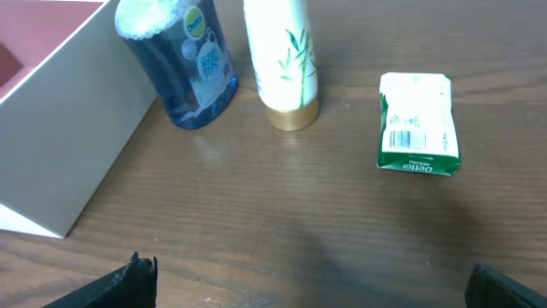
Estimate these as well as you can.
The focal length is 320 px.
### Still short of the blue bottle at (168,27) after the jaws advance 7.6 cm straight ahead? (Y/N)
Y

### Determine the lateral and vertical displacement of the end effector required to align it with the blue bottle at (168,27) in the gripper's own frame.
left: 9.8 cm; up: 7.1 cm

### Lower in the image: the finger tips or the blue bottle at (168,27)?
the finger tips

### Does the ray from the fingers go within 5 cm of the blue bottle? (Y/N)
N

